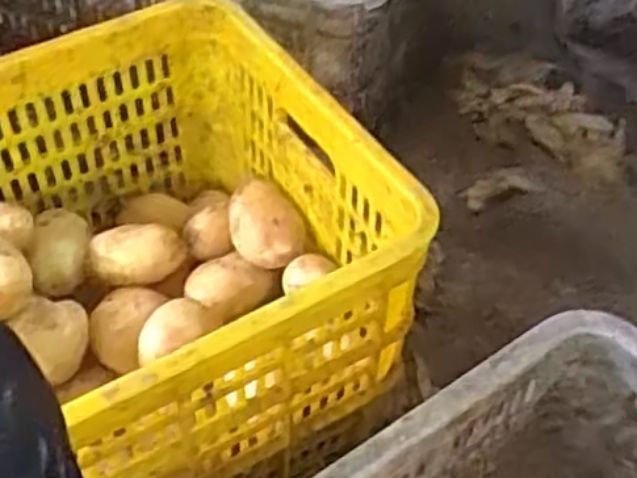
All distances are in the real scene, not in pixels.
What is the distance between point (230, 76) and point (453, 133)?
1.356ft

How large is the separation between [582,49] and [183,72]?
31.55 inches

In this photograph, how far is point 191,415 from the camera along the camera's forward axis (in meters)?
0.583

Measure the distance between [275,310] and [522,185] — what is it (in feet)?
2.038

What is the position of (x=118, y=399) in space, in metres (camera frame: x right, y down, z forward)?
(-0.115, 0.093, 0.499)

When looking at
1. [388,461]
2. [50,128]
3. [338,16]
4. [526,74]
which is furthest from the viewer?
[526,74]

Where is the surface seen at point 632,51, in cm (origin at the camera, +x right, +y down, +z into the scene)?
(51.2, -30.6, 143.3)

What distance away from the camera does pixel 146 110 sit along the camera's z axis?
2.808 ft

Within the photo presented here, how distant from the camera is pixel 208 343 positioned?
1.734ft

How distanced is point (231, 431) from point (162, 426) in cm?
7.5

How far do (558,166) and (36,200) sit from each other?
643 millimetres

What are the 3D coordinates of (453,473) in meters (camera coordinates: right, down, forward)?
(0.091, 0.157, 0.584)

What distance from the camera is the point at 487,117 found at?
119.2cm

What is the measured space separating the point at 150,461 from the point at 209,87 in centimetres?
42.3

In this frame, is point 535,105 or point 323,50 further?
point 535,105

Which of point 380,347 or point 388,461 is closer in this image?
point 388,461

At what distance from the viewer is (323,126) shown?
72.7cm

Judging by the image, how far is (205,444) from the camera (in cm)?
62.4

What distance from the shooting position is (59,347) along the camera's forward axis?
0.717 meters

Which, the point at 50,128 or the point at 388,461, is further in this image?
the point at 50,128

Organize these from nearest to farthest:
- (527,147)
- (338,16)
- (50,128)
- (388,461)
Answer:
(388,461)
(50,128)
(338,16)
(527,147)

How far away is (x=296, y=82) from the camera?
0.749 m

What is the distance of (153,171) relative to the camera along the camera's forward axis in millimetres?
902
